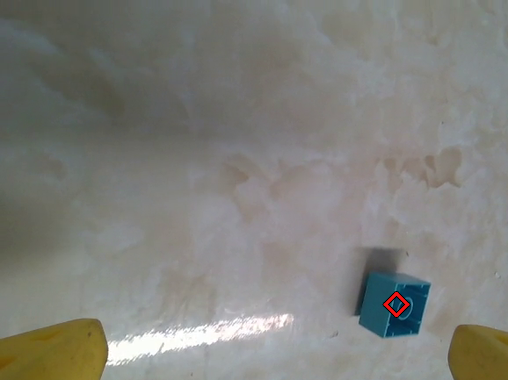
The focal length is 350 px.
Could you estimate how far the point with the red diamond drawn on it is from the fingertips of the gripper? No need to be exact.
The gap is 12 cm.
